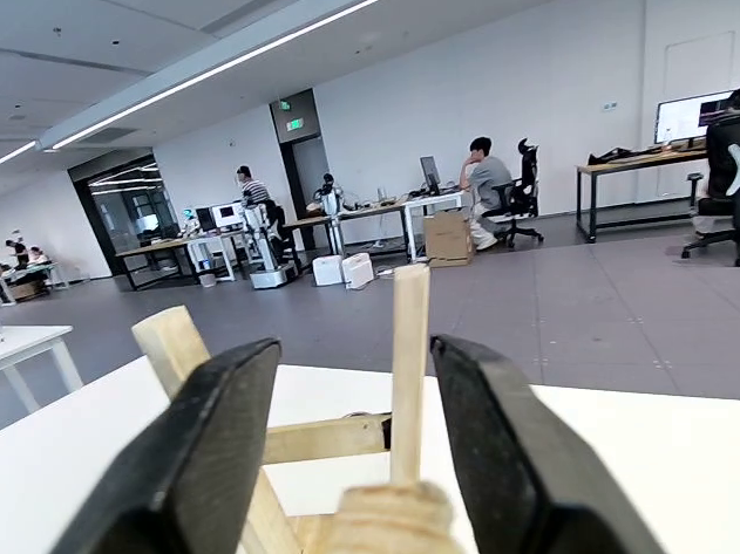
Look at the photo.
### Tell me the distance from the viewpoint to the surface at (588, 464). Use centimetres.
5.9 centimetres

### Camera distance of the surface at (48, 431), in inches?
21.3 inches

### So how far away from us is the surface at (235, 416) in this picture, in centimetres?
7.0 centimetres

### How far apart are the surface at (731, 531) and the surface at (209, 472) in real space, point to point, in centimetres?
36.0 centimetres

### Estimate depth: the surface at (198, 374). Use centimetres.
7.2 centimetres

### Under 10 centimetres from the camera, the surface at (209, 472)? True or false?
true

